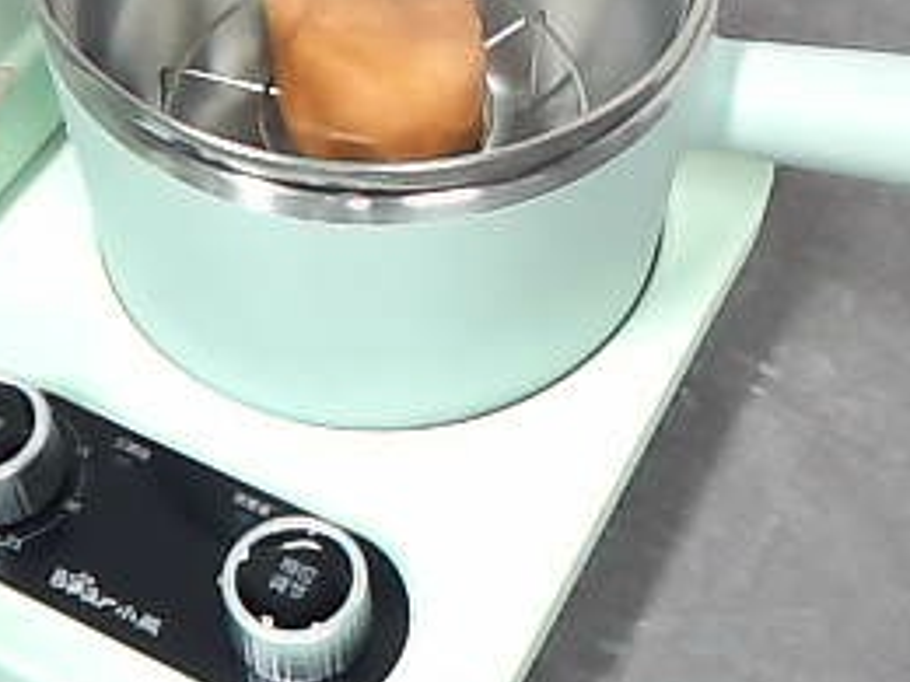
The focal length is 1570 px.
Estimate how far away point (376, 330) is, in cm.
35.8
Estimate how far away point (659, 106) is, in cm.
33.7
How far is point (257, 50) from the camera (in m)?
0.41
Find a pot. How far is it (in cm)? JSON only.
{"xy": [341, 292], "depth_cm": 34.6}
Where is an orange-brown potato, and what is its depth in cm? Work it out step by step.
Pixel: (372, 15)
Edge pixels: (271, 35), (476, 11)
Span in the image = sqrt((476 - 271)^2 + (35 - 11)^2) = 206 px
Actual span ≈ 4.7 cm
Distance = focal length * actual span / span in the image = 1570 * 4.7 / 206 = 35.8 cm
